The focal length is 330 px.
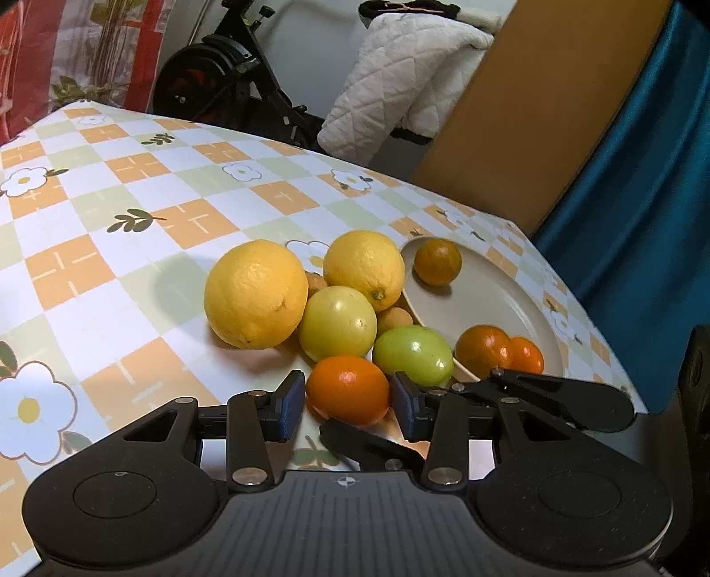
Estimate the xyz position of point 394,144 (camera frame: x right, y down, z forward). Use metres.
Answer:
(0.168, -0.538, 1.056)

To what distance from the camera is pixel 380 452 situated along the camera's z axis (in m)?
0.128

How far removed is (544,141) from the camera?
0.555m

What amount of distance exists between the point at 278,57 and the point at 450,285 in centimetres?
130.8

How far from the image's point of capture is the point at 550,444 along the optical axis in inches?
2.43

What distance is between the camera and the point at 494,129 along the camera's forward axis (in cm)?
57.9

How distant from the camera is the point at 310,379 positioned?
0.526ft

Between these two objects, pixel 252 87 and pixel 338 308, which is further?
pixel 252 87

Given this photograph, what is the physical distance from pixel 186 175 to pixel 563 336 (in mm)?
482

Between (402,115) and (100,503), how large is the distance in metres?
0.889

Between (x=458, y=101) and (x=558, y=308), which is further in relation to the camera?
(x=458, y=101)

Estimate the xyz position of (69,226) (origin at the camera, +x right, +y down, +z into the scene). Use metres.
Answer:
(-0.203, -0.054, 0.176)

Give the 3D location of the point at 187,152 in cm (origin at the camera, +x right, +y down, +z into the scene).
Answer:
(-17.6, -16.3, 31.1)

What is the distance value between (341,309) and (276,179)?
8.82 inches

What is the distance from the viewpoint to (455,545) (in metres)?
0.040

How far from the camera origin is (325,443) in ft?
0.496

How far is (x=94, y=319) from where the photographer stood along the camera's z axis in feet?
0.480

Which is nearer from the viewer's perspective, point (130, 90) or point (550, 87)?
point (550, 87)

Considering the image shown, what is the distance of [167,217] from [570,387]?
29.3cm

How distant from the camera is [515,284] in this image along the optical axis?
340mm

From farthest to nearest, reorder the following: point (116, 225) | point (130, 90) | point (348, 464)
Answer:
point (130, 90)
point (116, 225)
point (348, 464)

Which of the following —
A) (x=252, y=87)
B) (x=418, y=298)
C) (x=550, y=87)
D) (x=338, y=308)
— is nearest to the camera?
(x=338, y=308)

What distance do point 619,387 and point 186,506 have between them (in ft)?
1.737
